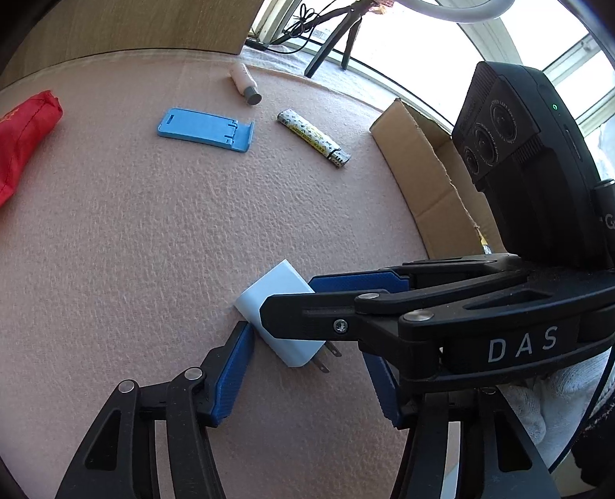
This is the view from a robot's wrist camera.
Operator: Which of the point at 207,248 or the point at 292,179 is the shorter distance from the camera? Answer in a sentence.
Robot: When the point at 207,248 and the point at 292,179 are compared by distance to the camera, the closer is the point at 207,248.
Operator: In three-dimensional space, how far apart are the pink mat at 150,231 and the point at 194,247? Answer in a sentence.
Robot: As the crow flies, the pink mat at 150,231 to the point at 194,247 is 3.0 cm.
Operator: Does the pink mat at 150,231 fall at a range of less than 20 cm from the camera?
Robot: yes
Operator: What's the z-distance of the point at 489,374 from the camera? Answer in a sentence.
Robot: In camera coordinates, the point at 489,374 has a depth of 3.6 cm.
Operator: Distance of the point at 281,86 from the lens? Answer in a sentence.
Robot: Along the camera's viewing axis, the point at 281,86 is 25.6 cm out.
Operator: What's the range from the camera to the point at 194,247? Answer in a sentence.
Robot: From where the picture was taken, the point at 194,247 is about 12.8 cm away.
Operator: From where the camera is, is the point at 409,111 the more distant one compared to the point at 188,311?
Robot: yes
